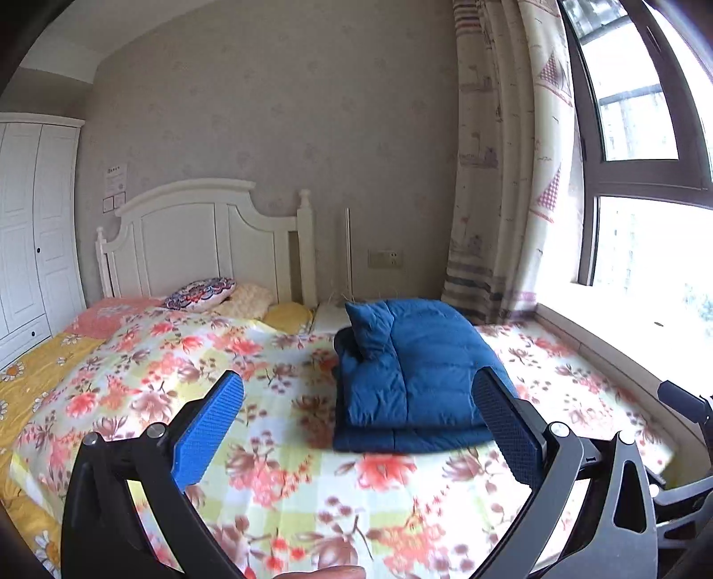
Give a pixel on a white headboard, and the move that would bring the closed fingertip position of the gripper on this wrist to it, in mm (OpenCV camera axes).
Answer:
(195, 235), offset (-888, -359, 1162)

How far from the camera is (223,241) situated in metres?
1.309

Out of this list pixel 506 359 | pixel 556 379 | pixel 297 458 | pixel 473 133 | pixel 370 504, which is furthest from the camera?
pixel 473 133

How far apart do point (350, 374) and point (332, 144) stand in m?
1.224

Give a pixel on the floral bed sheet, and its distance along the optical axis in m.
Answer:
(276, 445), 0.346 m

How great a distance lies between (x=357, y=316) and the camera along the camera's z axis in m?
0.477

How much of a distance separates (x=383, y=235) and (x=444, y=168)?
0.489 meters

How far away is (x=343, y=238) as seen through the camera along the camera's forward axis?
54.02 inches

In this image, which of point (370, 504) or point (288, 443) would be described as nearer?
point (370, 504)

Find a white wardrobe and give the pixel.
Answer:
[30, 231]

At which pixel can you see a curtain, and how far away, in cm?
(504, 178), 80.8 cm

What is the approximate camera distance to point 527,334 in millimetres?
666

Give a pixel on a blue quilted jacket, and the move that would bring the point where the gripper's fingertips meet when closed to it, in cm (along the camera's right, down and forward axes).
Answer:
(410, 370), offset (7.1, 6.9, 23.5)

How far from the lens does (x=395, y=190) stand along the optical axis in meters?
1.310

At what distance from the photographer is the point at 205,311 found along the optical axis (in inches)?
40.22

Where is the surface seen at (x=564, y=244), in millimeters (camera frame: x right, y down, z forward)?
(836, -207, 877)

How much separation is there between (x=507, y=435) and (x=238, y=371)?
558mm

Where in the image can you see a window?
(645, 178)

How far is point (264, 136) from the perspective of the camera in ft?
3.939

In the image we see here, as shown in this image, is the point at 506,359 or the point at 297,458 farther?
the point at 506,359

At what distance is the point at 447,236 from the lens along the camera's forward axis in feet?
4.541

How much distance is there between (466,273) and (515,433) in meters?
1.115

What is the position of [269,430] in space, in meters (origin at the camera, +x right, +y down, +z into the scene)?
(-0.138, 0.211, 0.375)
